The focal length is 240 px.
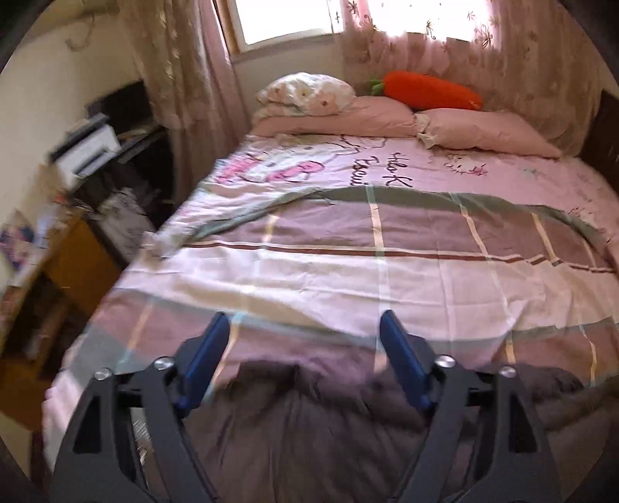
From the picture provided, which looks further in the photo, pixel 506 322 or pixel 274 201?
pixel 274 201

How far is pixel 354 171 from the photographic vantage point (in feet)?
1.87

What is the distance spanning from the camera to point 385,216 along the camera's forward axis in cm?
42.8

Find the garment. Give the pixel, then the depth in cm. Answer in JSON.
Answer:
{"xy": [310, 417], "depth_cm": 20.5}

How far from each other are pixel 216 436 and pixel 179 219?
526 mm

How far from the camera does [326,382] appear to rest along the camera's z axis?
9.01 inches

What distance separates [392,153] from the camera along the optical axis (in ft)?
2.09

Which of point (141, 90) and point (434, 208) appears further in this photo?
point (141, 90)

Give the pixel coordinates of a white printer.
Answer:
[86, 150]

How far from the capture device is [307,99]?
73.5 cm

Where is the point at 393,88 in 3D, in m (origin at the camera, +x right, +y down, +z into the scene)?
(0.369, -0.699, 0.789)

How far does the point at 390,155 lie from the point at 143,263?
72.2 centimetres

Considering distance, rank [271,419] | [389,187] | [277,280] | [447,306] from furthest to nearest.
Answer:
1. [389,187]
2. [277,280]
3. [447,306]
4. [271,419]

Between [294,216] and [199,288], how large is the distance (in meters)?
0.23

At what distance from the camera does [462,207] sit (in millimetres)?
416

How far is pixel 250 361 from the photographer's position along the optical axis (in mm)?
267

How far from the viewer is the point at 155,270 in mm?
445

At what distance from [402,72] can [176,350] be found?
1228 millimetres

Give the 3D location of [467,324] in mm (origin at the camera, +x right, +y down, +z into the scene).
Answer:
(212, 94, 254)

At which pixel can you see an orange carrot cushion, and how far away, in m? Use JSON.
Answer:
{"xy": [429, 89], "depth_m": 0.729}
